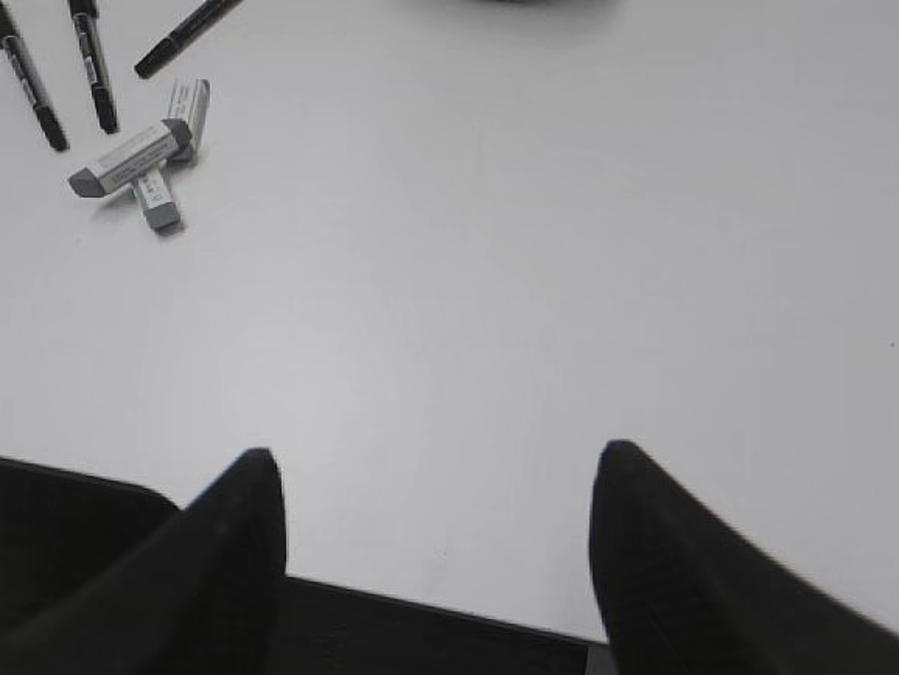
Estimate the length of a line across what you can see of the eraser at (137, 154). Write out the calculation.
Real span ≈ 6.5 cm
Endpoints: (77, 193), (186, 124)
Apparent span = sqrt((186 - 77)^2 + (193 - 124)^2) = 129 px
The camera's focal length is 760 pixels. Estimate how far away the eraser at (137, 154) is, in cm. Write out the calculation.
Distance from the camera = focal length * real span / apparent span = 760 * 6.5 / 129 = 38.3 cm
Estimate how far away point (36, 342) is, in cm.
37.1
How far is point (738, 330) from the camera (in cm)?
36.9
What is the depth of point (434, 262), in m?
0.388
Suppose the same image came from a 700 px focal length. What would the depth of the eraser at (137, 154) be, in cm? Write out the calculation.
Distance from the camera = focal length * real span / apparent span = 700 * 6.5 / 129 = 35.3 cm
